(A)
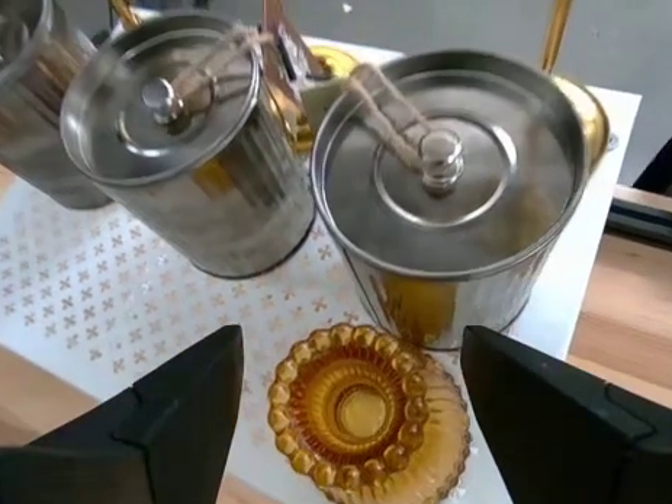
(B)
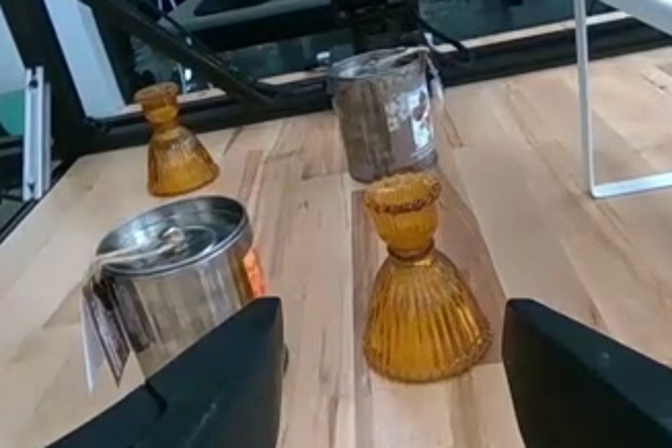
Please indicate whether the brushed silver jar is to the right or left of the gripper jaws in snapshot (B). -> Left
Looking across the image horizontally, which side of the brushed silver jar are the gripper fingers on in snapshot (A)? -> Left
